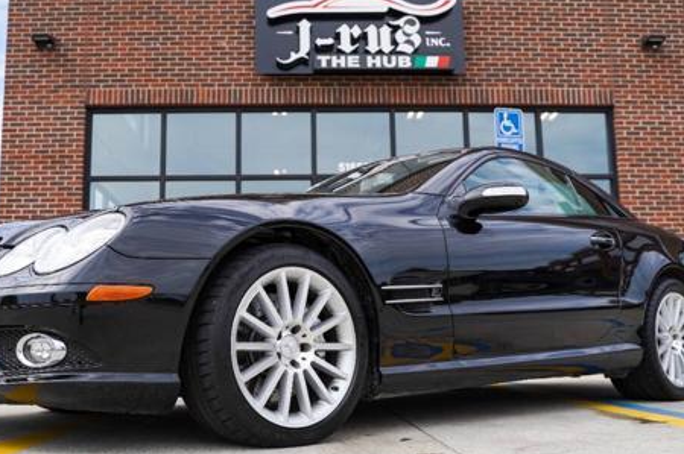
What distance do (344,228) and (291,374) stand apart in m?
0.61

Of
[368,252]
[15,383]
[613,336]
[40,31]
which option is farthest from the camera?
[40,31]

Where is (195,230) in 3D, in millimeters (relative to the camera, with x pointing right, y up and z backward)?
(-514, -11, -2642)

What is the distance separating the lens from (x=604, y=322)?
3.83m

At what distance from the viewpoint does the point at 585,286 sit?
3.77m

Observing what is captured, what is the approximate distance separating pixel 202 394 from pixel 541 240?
183cm

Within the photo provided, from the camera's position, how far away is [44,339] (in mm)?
2491

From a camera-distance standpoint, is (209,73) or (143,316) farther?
(209,73)

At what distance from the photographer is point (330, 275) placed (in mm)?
2841

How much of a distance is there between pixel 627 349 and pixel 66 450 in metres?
2.78

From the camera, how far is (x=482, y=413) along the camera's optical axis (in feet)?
11.9

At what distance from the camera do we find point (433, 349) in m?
3.08

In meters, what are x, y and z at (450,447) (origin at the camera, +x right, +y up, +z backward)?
(0.38, -0.77, -2.67)

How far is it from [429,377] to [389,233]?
59 cm

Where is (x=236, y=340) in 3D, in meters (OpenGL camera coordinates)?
(-0.37, -0.40, -2.62)

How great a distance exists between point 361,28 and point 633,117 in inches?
150

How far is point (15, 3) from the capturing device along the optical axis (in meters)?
9.75

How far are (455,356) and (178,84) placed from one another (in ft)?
24.5

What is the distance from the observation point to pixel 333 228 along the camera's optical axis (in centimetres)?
291

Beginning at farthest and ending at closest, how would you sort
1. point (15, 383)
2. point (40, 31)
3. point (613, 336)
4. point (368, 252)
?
point (40, 31)
point (613, 336)
point (368, 252)
point (15, 383)

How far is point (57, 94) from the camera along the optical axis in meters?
9.59

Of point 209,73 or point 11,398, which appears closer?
point 11,398
